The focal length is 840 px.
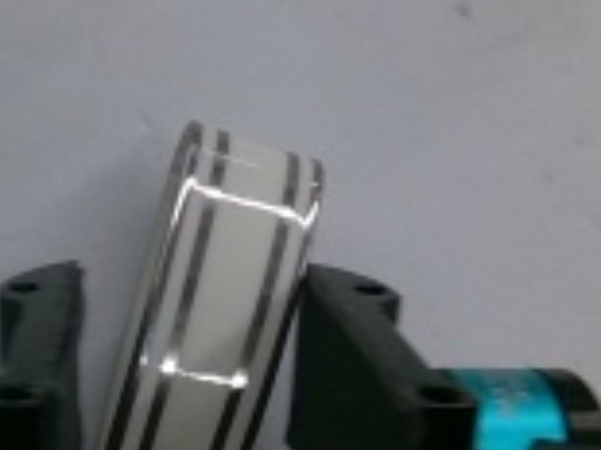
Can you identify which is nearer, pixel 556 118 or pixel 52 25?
pixel 52 25

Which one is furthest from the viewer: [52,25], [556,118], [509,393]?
[556,118]

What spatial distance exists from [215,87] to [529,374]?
6.3cm

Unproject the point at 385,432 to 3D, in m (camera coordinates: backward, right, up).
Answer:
(-0.076, 0.007, -0.018)

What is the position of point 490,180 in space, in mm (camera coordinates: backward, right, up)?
(-138, 28, 6)

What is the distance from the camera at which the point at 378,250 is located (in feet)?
0.423

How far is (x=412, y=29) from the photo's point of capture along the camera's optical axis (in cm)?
14.1

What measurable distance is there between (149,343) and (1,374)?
0.088ft

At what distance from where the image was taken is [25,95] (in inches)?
4.62

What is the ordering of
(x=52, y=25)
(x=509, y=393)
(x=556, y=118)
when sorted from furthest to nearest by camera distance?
(x=556, y=118) > (x=52, y=25) > (x=509, y=393)

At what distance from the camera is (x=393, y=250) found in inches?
5.10

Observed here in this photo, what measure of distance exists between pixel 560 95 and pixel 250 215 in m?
0.067

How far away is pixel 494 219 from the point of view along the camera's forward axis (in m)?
0.136

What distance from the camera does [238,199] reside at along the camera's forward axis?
101 millimetres

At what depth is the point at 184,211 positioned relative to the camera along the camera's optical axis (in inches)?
3.87

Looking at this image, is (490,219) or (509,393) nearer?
(509,393)

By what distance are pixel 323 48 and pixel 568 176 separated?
0.139 ft

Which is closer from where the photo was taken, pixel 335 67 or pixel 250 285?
pixel 250 285

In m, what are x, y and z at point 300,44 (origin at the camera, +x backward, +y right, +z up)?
(-0.134, -0.001, 0.027)

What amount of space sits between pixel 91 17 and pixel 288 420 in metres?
0.065

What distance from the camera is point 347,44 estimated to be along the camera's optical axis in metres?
0.136

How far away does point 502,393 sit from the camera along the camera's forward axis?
3.29 inches

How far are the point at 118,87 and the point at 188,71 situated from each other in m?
0.011
